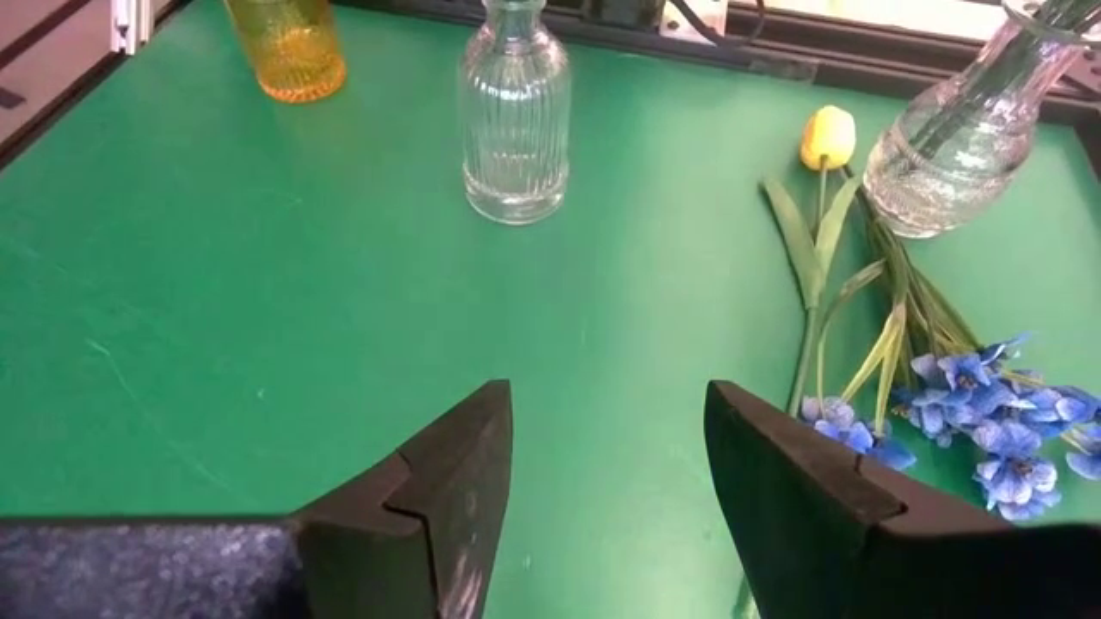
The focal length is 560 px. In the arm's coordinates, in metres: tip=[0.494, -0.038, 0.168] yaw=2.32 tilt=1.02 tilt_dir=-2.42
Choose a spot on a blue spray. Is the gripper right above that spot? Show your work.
Blue spray: pixel (981, 422)
Where the gripper would land: (560, 586)
Gap right in the picture: about 0.193 m
Gap up in the picture: about 0.064 m
Picture right, in the arm's axes = (cos(yaw), sin(yaw)) = (cos(2.32), sin(2.32)) = (-0.681, 0.732)
Picture up, in the arm's axes = (-sin(yaw), cos(yaw)) = (-0.732, -0.681)
Move = gap right * picture right + gap up * picture up = 0.193 * (-0.681, 0.732) + 0.064 * (-0.732, -0.681) = (-0.178, 0.098) m
Target = tip + move = (0.494, -0.038) + (-0.178, 0.098) = (0.316, 0.060) m
Distance to move = sqrt((-0.178)^2 + 0.098^2) = 0.203 m
Lined up (within 0.02 m)? 0.203 >= 0.02, so no
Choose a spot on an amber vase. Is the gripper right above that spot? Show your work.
Amber vase: pixel (295, 42)
Where the gripper would land: (560, 586)
Gap right in the picture: about -0.186 m
Gap up in the picture: about 0.317 m
Picture right, in the arm's axes = (cos(yaw), sin(yaw)) = (cos(2.32), sin(2.32)) = (-0.681, 0.732)
Picture up, in the arm's axes = (-sin(yaw), cos(yaw)) = (-0.732, -0.681)
Move = gap right * picture right + gap up * picture up = -0.186 * (-0.681, 0.732) + 0.317 * (-0.732, -0.681) = (-0.105, -0.352) m
Target = tip + move = (0.494, -0.038) + (-0.105, -0.352) = (0.389, -0.390) m
Distance to move = sqrt((-0.105)^2 + (-0.352)^2) = 0.367 m
Lined up (within 0.02 m)? 0.367 >= 0.02, so no
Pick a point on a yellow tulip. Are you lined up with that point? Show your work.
Yellow tulip: pixel (828, 133)
Where the gripper would land: (560, 586)
Gap right in the picture: about 0.175 m
Gap up in the picture: about 0.269 m
Picture right, in the arm's axes = (cos(yaw), sin(yaw)) = (cos(2.32), sin(2.32)) = (-0.681, 0.732)
Picture up, in the arm's axes = (-sin(yaw), cos(yaw)) = (-0.732, -0.681)
Move = gap right * picture right + gap up * picture up = 0.175 * (-0.681, 0.732) + 0.269 * (-0.732, -0.681) = (-0.316, -0.055) m
Target = tip + move = (0.494, -0.038) + (-0.316, -0.055) = (0.178, -0.093) m
Distance to move = sqrt((-0.316)^2 + (-0.055)^2) = 0.321 m
Lined up (within 0.02 m)? 0.321 >= 0.02, so no
